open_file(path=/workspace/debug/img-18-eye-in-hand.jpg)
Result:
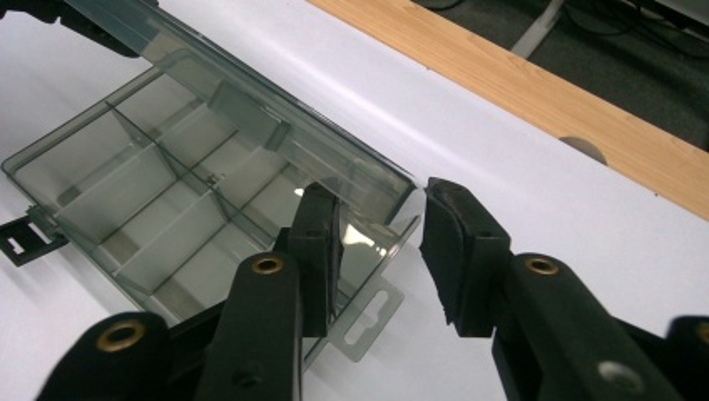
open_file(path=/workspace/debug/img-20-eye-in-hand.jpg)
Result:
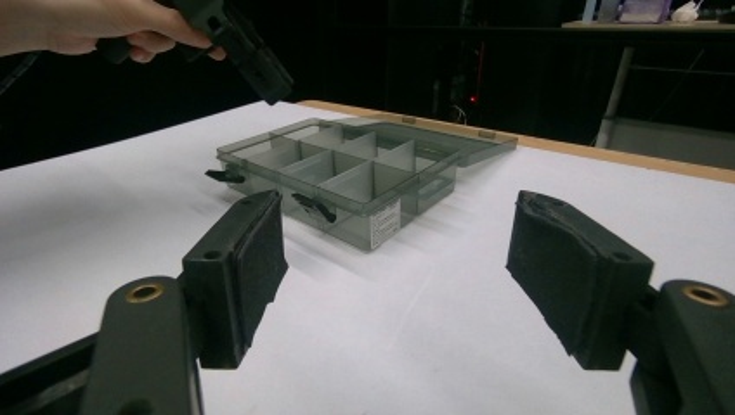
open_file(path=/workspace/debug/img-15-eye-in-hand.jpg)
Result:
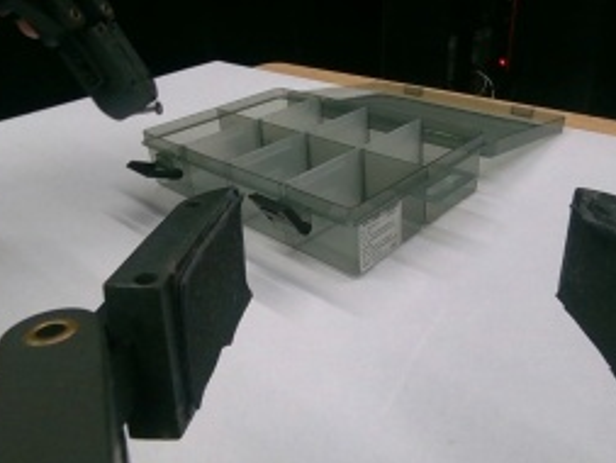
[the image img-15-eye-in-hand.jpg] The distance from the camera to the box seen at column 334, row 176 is 0.31 metres.
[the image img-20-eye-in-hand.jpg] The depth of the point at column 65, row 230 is 0.32 metres.
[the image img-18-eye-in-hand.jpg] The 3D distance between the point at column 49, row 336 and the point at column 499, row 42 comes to 1.57 metres.
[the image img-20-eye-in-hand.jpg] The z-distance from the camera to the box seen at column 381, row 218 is 0.27 metres.
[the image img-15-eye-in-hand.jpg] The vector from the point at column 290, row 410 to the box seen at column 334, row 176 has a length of 0.14 metres.
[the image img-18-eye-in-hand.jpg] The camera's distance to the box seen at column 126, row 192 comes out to 0.22 metres.
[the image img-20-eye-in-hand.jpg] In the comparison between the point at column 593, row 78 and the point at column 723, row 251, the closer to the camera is the point at column 723, row 251.
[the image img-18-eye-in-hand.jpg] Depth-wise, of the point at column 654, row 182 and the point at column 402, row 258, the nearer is the point at column 402, row 258.
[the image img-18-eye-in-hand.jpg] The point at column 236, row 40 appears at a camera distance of 0.31 metres.
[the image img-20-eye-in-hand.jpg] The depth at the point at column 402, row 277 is 0.25 metres.
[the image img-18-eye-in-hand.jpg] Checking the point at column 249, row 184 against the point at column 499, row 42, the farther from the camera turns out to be the point at column 499, row 42.
